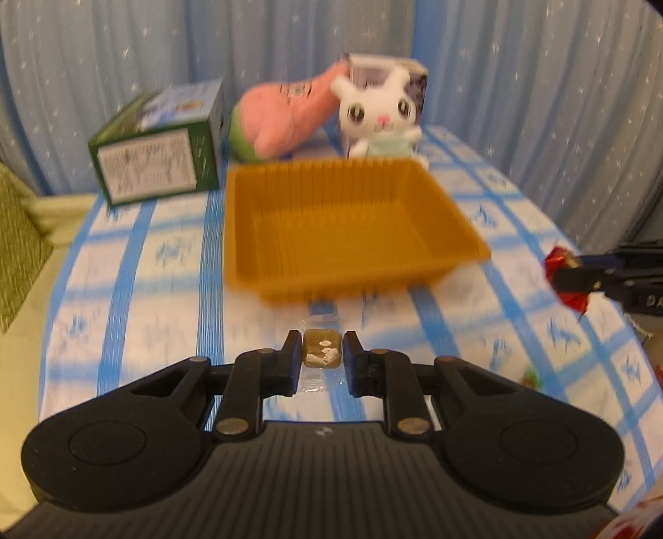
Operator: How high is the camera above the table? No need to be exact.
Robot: About 11 inches
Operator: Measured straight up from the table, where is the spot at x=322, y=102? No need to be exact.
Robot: About 4 inches
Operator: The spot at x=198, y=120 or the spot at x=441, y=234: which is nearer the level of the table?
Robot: The spot at x=441, y=234
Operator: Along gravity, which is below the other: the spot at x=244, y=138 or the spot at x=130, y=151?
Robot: The spot at x=244, y=138
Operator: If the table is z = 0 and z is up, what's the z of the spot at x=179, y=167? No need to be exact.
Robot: About 2 inches
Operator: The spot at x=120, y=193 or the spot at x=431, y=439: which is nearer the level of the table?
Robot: The spot at x=120, y=193
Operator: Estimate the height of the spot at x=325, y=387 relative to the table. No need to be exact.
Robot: About 0 inches
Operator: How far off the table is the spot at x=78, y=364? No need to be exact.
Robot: About 0 inches
